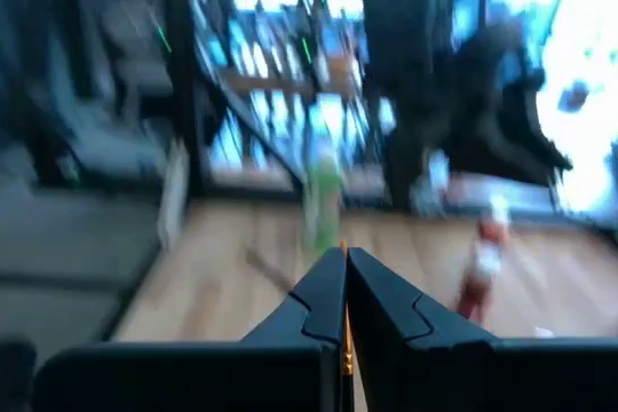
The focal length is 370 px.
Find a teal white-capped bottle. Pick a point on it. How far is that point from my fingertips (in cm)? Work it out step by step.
Where the fingertips would meet: at (353, 265), depth ≈ 10.9 cm
Teal white-capped bottle: at (325, 179), depth ≈ 48.9 cm
Ahead = object depth − fingertip depth = 48.9 − 10.9 = 38.0 cm
Right of the fingertips ≈ 0.1 cm
Down from the fingertips ≈ -4.9 cm
Distance = √(ahead² + right² + down²) = √(38.0² + 0.1² + (-4.9)²) = 38.3 cm
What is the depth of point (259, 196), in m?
0.671
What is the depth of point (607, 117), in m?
3.830
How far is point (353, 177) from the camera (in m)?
0.704
